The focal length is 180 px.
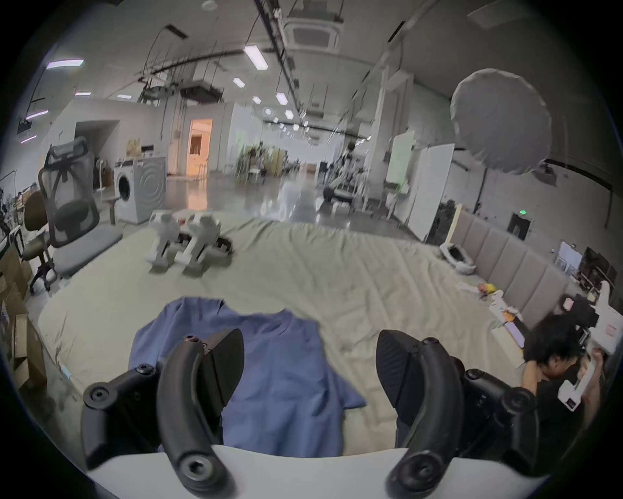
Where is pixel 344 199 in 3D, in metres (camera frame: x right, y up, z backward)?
(0.713, 1.106, -3.912)

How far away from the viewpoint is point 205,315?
14.57 inches

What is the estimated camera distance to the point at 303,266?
63.3cm

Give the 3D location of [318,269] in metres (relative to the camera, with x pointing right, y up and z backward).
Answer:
(0.025, -0.065, -0.642)

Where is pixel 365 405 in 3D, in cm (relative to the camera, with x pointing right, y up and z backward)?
(9.8, -28.0, -24.6)

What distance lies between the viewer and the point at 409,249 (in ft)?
3.215

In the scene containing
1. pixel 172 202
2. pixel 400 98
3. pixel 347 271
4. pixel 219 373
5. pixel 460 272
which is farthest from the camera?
pixel 400 98

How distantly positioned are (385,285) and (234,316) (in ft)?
1.641

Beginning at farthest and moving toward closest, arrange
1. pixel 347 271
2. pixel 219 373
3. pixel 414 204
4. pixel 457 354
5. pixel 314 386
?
pixel 414 204 → pixel 347 271 → pixel 457 354 → pixel 314 386 → pixel 219 373

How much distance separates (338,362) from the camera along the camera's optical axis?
33.0 centimetres

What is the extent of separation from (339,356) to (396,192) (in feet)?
14.469

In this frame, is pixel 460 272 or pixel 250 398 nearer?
pixel 250 398

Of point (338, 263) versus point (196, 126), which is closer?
point (338, 263)

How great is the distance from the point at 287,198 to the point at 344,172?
1.396 meters

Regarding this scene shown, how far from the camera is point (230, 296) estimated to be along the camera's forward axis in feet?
1.462

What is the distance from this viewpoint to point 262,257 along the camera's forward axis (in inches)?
25.48

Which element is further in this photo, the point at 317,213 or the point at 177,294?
the point at 317,213

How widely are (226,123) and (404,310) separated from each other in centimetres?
731.3

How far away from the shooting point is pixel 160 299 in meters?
0.366

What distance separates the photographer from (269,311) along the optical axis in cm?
42.7

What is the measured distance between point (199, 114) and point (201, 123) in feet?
1.213

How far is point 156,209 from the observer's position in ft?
6.134

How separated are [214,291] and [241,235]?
1.235 feet
